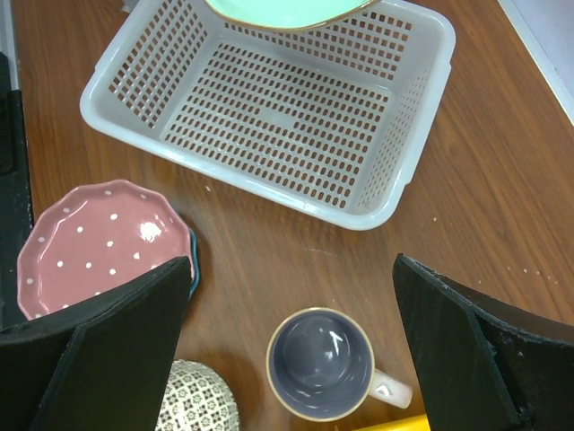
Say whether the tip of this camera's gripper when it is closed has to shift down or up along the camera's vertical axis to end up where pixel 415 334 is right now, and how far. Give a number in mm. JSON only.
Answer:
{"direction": "down", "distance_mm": 22}

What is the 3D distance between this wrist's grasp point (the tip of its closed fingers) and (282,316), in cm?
26.9

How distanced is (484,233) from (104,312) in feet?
1.411

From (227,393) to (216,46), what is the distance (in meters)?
0.448

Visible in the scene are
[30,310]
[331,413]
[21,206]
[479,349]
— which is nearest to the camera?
[479,349]

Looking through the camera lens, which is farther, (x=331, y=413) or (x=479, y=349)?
(x=331, y=413)

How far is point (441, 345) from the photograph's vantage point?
0.331ft

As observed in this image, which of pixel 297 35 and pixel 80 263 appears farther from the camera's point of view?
pixel 297 35

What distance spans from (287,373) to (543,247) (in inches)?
12.99

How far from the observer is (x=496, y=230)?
41.8 centimetres

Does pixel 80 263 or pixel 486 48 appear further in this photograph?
pixel 486 48

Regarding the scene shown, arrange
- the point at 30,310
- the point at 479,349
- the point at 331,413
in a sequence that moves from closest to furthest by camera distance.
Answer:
the point at 479,349 → the point at 331,413 → the point at 30,310

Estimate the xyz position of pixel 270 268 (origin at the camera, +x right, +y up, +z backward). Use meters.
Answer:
(-0.028, -0.056, -0.418)

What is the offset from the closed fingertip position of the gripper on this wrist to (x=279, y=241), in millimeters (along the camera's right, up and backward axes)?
(-16, -7, -277)

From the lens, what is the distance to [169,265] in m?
0.130

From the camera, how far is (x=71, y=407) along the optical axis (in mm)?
72

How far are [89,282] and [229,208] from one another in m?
0.179

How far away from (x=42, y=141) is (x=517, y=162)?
2.066 ft

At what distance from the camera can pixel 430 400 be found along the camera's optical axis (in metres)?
0.110

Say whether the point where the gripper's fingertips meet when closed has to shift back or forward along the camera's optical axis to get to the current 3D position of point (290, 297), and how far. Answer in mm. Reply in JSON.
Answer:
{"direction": "forward", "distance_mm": 259}

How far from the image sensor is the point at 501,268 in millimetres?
406

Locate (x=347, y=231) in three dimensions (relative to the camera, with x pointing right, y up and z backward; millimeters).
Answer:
(64, -12, -426)

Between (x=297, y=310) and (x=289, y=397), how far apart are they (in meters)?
0.133

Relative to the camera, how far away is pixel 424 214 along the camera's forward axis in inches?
16.83

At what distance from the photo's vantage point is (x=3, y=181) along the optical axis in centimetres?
46.2

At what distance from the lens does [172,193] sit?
0.450 meters

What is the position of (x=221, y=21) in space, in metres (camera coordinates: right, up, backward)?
(-0.102, 0.279, -0.487)
